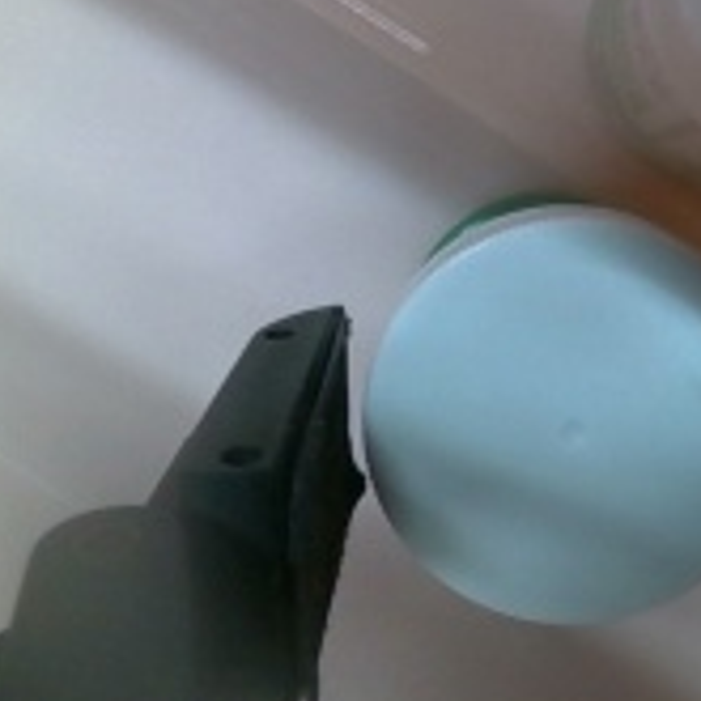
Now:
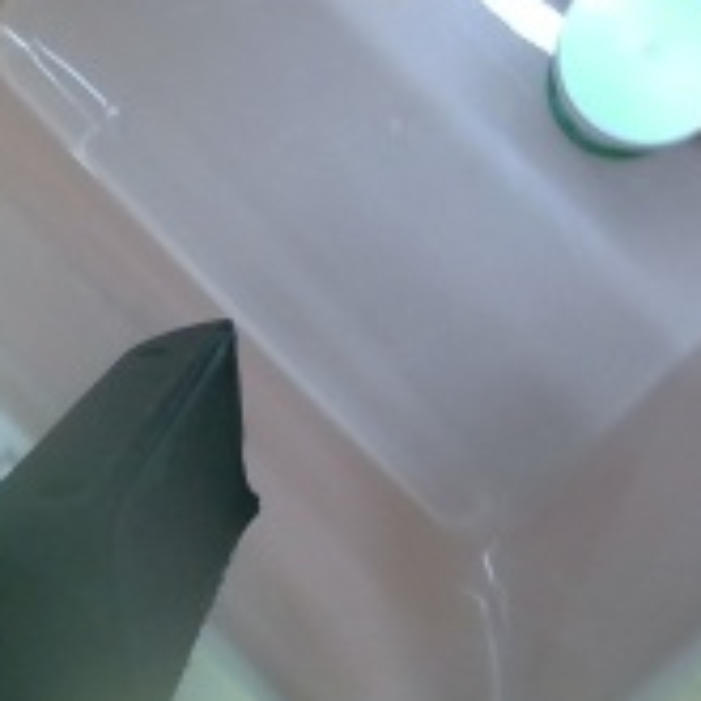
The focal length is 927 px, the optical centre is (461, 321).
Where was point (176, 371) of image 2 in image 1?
on the gripper
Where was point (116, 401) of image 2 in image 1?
on the gripper
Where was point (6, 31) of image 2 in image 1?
out of view
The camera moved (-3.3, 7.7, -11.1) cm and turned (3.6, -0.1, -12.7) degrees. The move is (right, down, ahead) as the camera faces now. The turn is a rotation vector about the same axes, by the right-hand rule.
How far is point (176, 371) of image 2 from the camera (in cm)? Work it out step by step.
Same point in image 1: it moves with the camera, so can't triangulate
Estimated depth ≈ 8.8 cm
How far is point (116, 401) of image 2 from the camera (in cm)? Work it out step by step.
Same point in image 1: it moves with the camera, so can't triangulate
Estimated depth ≈ 8.3 cm
